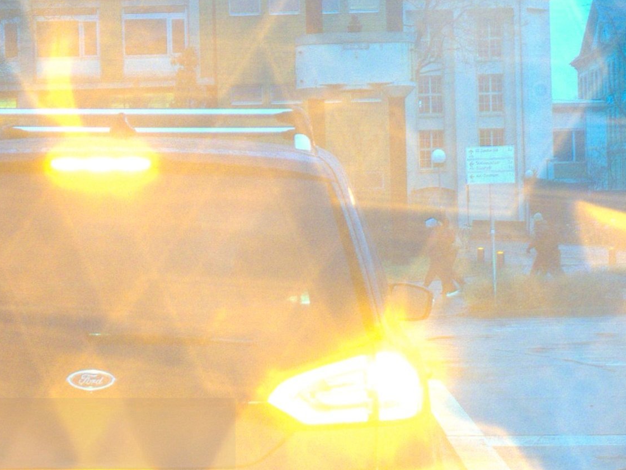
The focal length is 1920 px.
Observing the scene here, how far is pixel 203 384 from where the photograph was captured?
4789mm

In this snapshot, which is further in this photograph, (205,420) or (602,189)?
(602,189)

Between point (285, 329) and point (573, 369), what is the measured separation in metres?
8.12

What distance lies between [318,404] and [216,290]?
0.38 m

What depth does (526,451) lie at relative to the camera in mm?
12440

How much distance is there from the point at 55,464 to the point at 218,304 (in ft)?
1.83

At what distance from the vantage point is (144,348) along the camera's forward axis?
4742 millimetres

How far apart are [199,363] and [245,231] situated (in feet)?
1.13

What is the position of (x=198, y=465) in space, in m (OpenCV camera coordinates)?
(-0.28, 0.56, 4.69)

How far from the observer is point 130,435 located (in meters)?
4.75

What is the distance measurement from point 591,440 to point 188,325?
26.7ft

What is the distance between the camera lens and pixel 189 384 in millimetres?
4754

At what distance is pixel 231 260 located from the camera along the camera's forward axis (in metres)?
4.76

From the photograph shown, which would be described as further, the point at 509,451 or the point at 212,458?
the point at 509,451

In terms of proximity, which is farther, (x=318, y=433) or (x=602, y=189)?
(x=602, y=189)

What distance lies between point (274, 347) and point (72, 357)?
50 centimetres

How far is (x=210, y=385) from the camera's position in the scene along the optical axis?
15.4 ft

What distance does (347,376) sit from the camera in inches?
189

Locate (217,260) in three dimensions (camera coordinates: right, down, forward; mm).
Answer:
(-237, 63, 4747)

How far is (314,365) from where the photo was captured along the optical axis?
4.72 m

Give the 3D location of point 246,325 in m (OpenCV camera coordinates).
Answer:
(-0.16, 0.22, 4.76)
